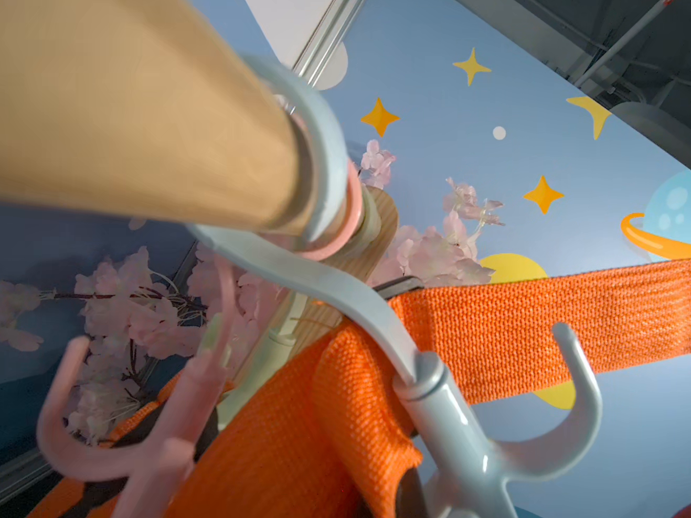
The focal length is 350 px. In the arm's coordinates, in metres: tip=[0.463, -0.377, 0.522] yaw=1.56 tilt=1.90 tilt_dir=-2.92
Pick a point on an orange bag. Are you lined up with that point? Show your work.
Orange bag: pixel (337, 443)
Spot straight below the gripper: (389, 458)
Offset right in the image ≈ -0.016 m
Offset up in the image ≈ -0.014 m (measured parallel to the ground, though from here the point appears above the landing spot)
Image right, in the arm's axes = (cos(yaw), sin(yaw)) = (cos(1.56), sin(1.56)) = (0.011, 1.000)
Image up, in the arm's axes = (-sin(yaw), cos(yaw)) = (-1.000, 0.011)
Move = offset right · image right + offset up · image up = -0.016 · (0.011, 1.000) + (-0.014) · (-1.000, 0.011) = (0.014, -0.016) m
Target = tip + move = (0.463, -0.377) + (0.014, -0.016) = (0.477, -0.393) m
Length of the move = √(0.014² + (-0.016)²) = 0.021 m
Lined up (within 0.02 m)? 0.021 ≥ 0.02, so no
